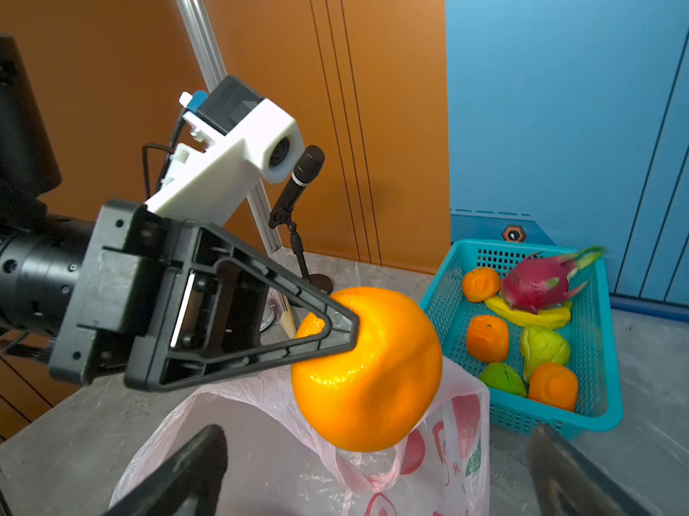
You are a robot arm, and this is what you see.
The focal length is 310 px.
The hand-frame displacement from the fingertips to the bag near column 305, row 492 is 8.9cm to the left, 34.2cm down and 17.2cm forward.
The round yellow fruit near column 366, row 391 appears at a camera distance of 13.1cm.
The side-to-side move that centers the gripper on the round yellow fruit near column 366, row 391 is 0.3cm to the left.
